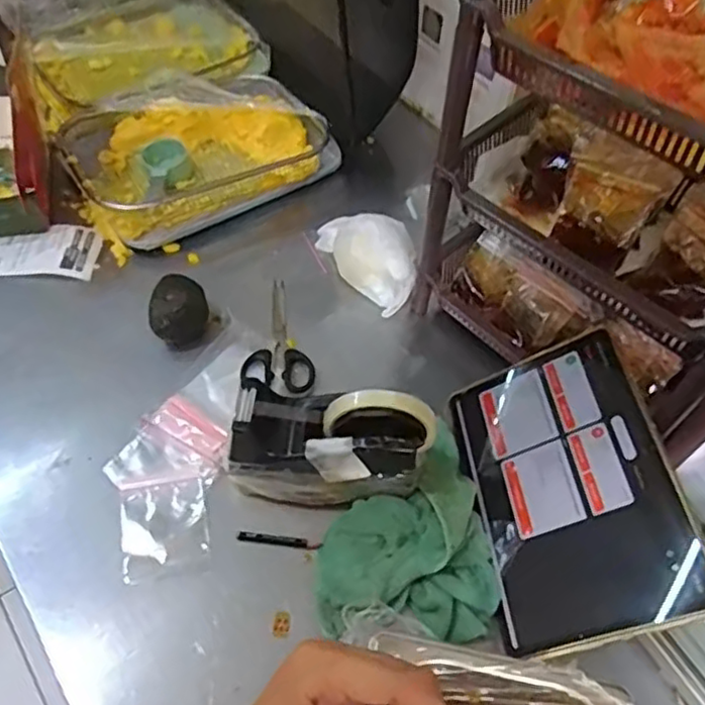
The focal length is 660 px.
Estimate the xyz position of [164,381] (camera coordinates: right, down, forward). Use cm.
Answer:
(-18.7, 2.9, 65.3)

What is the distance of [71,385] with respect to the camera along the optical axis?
0.654 metres

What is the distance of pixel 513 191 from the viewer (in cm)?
61.7

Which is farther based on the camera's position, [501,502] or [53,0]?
[53,0]

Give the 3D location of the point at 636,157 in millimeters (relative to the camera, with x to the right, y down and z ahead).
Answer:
(240, -165, 562)

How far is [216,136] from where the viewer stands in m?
0.884

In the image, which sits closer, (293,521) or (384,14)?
(293,521)

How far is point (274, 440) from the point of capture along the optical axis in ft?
1.723

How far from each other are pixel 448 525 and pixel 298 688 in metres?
0.285

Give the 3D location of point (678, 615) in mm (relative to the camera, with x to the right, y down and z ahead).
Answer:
(228, 185, 453)

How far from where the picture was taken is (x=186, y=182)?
0.822 m

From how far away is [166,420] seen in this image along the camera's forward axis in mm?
627

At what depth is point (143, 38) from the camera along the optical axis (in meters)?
1.007

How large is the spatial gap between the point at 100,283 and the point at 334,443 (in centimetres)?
37.4

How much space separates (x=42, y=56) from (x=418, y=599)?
86.3 centimetres

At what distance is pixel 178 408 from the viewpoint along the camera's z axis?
632mm

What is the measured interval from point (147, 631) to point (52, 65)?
0.790 meters

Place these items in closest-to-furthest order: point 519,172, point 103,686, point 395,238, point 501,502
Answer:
point 103,686 → point 501,502 → point 519,172 → point 395,238

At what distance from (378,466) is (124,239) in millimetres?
407

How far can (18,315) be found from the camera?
2.298ft

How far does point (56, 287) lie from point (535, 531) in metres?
0.556

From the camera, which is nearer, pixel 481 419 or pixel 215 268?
pixel 481 419

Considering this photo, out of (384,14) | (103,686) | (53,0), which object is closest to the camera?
(103,686)
